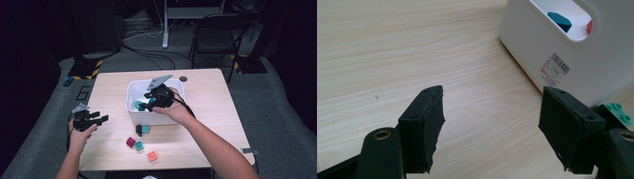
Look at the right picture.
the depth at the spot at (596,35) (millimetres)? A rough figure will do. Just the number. 152
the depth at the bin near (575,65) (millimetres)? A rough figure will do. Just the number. 178
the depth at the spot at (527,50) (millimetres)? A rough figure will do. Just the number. 229
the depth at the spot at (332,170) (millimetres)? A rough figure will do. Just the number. 59
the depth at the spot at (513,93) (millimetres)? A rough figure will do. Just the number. 235
